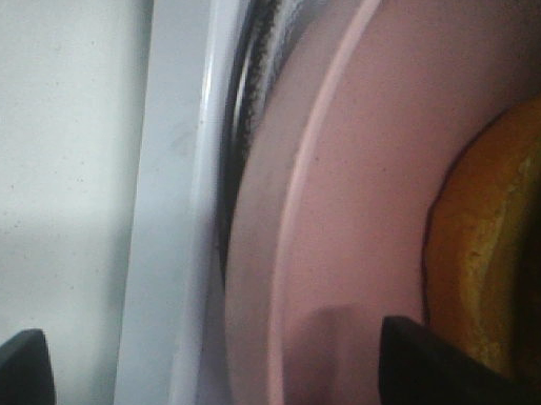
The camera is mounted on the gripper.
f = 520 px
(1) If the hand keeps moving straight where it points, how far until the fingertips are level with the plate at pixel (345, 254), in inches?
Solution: 1.1 inches
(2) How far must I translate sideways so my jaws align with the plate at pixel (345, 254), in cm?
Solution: Right by 3.7 centimeters
